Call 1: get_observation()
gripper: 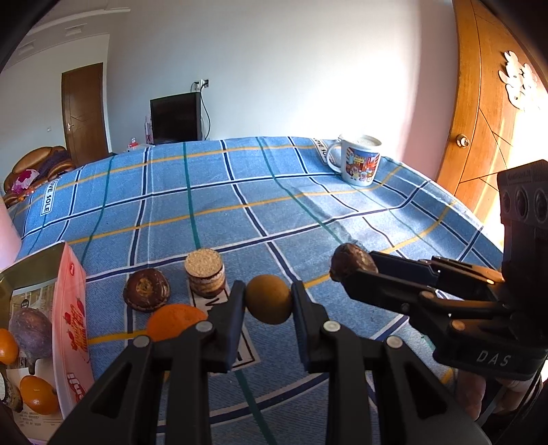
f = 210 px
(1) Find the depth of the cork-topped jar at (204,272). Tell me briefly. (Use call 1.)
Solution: Around 15.9 cm.
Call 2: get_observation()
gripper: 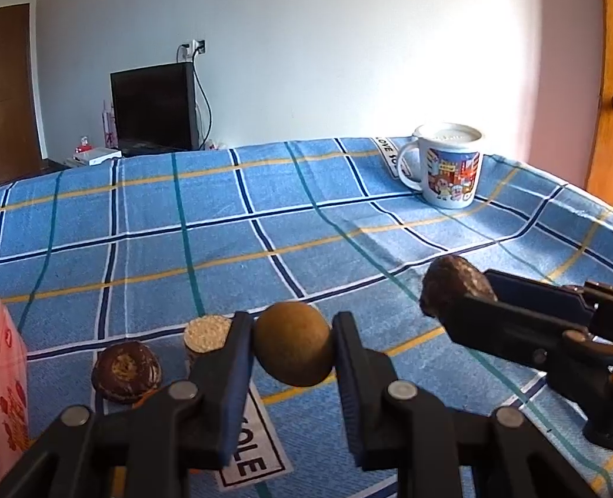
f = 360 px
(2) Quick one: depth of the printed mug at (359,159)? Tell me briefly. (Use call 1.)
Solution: Estimated at 36.4 cm.
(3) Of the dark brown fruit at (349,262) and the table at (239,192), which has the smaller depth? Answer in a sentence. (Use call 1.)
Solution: It looks like the dark brown fruit is nearer.
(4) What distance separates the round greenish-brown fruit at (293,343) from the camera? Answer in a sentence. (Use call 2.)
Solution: That's 10.6 cm.
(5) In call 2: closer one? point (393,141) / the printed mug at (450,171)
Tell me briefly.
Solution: Should be the printed mug at (450,171).
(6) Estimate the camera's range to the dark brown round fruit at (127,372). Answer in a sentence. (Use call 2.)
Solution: The dark brown round fruit at (127,372) sits about 17.6 cm away.
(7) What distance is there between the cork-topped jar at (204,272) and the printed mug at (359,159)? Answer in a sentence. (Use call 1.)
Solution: They're about 35.5 cm apart.
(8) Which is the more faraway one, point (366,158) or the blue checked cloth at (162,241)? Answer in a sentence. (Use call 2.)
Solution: Point (366,158) is further.
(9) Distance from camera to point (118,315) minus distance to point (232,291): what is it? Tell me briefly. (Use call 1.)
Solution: Roughly 3.2 cm farther from the camera.
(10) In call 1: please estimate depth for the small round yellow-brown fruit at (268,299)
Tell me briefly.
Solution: 10.4 cm.
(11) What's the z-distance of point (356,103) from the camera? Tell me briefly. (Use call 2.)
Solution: Maybe 122.1 cm.
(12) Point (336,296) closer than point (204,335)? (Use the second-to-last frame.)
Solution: No.
